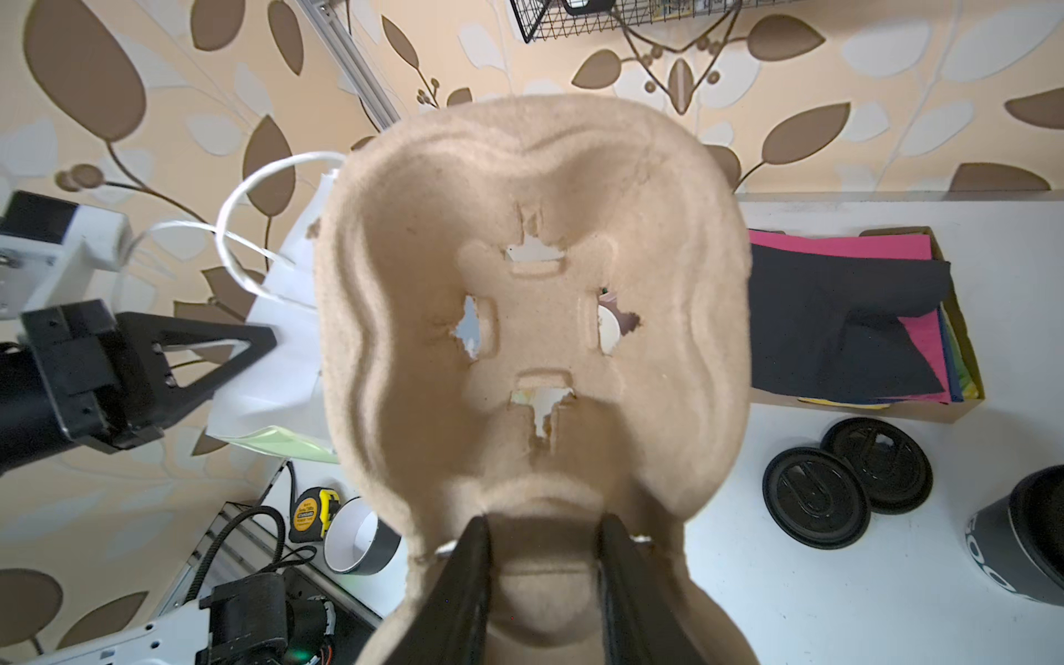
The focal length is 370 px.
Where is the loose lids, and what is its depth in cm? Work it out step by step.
Location: (815, 503)
Edges: (777, 523), (853, 474)
Size in the image = √((853 - 777)² + (523 - 474)²) = 90 px
True size ≈ 8.4 cm
Distance = focal length × true size / size in the image = 370 × 8.4 / 90 = 34.5 cm
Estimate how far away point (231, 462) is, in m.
0.647
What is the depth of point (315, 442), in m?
0.277
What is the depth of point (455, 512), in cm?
10.6
